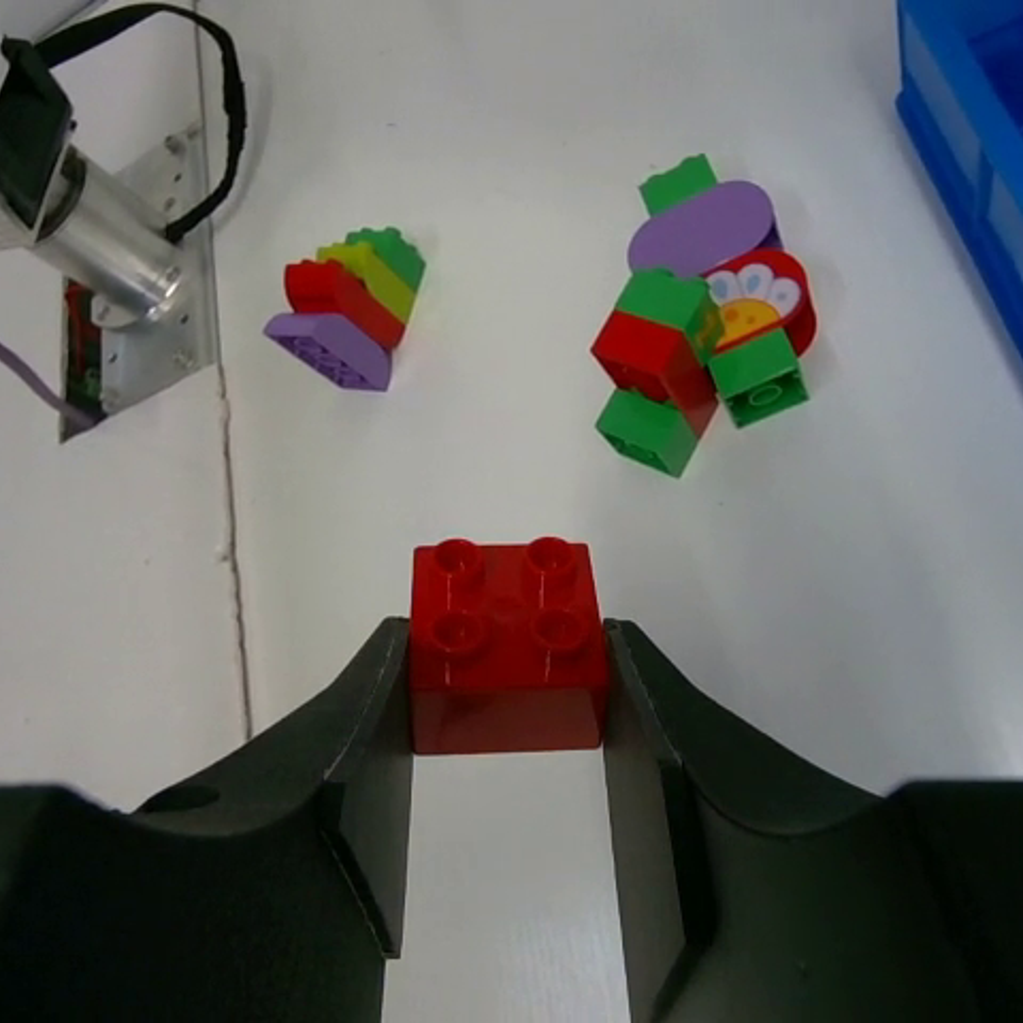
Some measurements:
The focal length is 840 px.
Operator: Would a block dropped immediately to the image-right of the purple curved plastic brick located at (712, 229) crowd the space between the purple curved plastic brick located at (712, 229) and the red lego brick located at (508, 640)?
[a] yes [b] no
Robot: [b] no
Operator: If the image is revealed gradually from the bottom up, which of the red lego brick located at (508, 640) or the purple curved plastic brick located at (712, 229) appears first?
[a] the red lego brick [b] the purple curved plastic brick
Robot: [a] the red lego brick
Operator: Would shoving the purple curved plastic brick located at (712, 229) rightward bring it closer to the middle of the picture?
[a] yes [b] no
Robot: [b] no
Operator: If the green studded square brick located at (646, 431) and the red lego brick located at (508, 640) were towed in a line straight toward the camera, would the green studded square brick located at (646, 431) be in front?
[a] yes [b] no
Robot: [b] no
